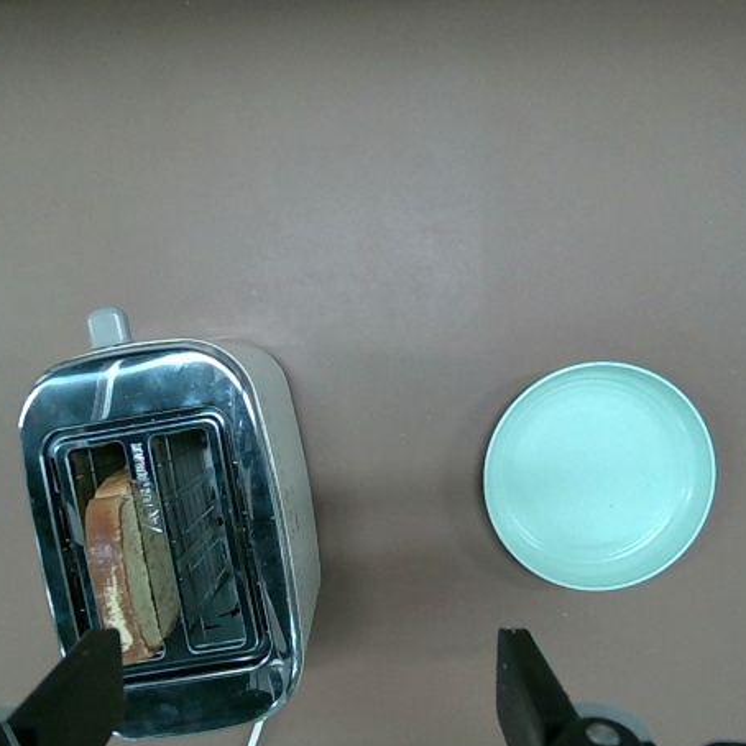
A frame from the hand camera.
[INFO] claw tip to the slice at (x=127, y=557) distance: 22.6 cm
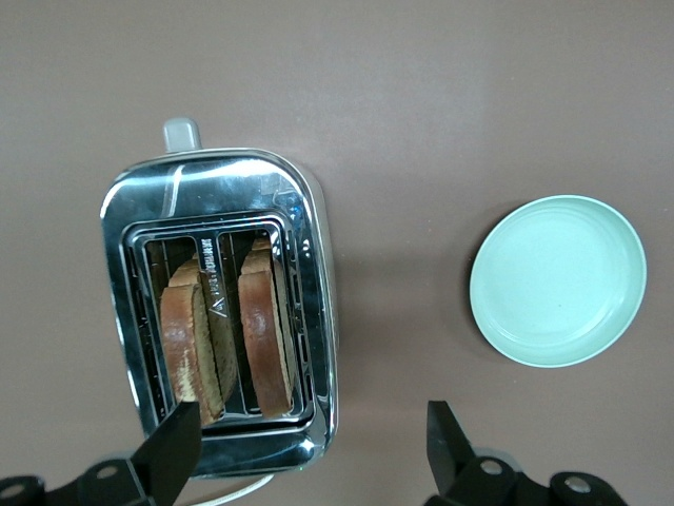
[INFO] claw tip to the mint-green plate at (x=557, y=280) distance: 40.3 cm
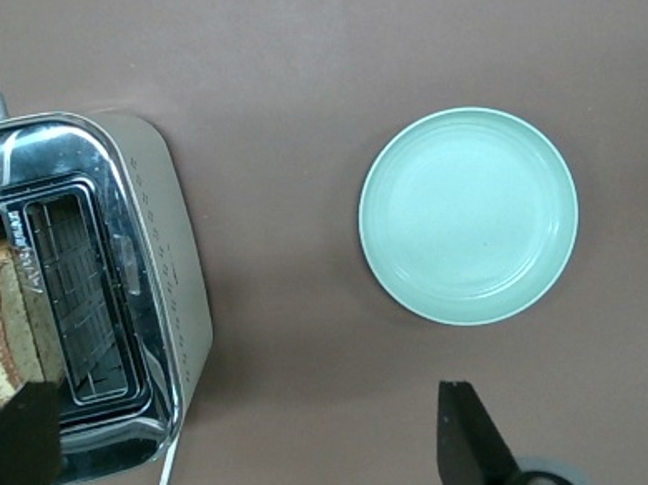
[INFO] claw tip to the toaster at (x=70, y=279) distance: 33.6 cm
